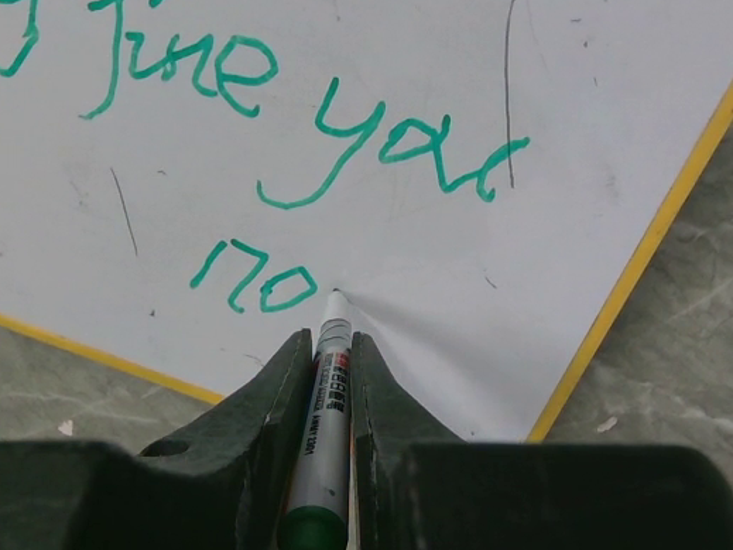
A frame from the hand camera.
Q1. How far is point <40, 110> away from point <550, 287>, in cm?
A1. 19.2 centimetres

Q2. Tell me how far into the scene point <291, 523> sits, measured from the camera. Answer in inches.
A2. 3.2 inches

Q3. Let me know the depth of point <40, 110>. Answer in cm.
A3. 19.6 centimetres

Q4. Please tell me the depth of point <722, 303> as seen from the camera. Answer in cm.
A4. 21.8 centimetres

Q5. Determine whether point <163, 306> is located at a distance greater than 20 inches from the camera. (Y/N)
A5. N

